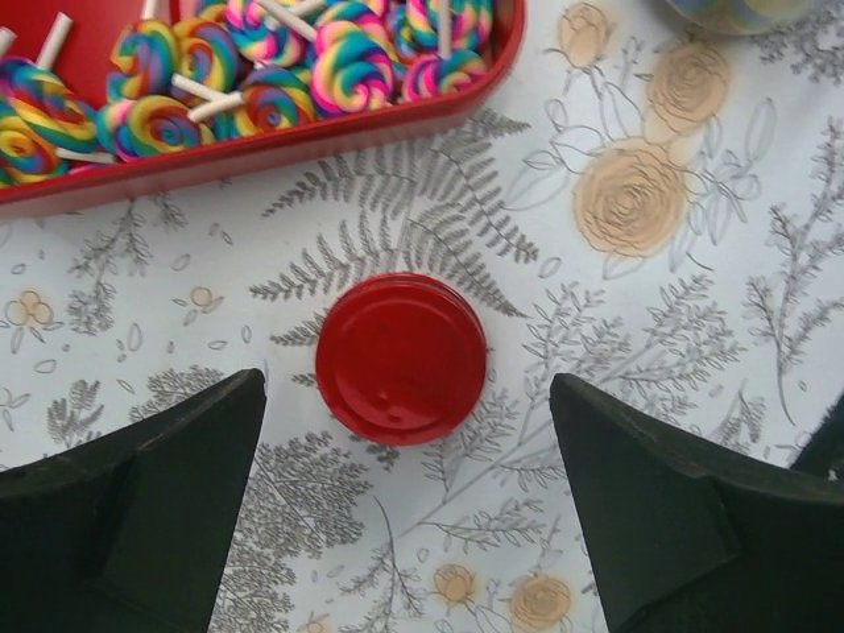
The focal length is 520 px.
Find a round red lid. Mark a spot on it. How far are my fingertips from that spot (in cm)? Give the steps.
Where the fingertips would meet: pixel (406, 384), depth ~ 14.9 cm
Round red lid: pixel (398, 358), depth ~ 18.4 cm
Ahead = object depth - fingertip depth = 18.4 - 14.9 = 3.5 cm
Right of the fingertips ~ -0.3 cm
Down from the fingertips ~ -0.5 cm
Total distance = sqrt(ahead**2 + right**2 + down**2) = sqrt(3.5**2 + (-0.3)**2 + (-0.5)**2) = 3.5 cm
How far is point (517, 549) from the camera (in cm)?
22.1
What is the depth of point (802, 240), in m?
0.185
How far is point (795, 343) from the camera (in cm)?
19.6
